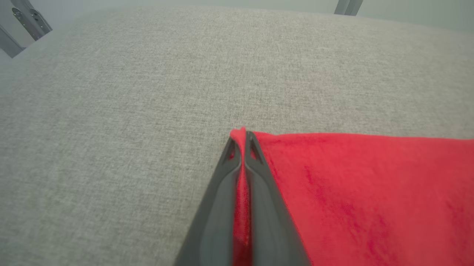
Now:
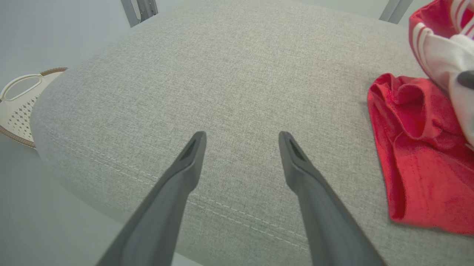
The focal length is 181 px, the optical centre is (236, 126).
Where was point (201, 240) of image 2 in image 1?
out of view
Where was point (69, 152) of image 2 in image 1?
out of view
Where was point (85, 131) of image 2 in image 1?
out of view
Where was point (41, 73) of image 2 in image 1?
out of view
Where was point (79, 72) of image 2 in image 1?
out of view
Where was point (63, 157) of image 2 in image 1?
out of view
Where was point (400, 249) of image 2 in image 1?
out of view
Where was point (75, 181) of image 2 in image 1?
out of view
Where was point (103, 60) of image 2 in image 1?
out of view
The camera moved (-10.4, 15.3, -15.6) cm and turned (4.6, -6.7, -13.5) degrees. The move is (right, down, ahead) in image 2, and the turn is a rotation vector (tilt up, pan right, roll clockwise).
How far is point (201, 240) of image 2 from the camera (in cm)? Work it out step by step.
In image 1: out of view, so can't triangulate
Depth ≈ 15.0 cm
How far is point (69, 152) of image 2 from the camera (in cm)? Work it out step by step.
In image 1: out of view, so can't triangulate
Depth ≈ 17.7 cm
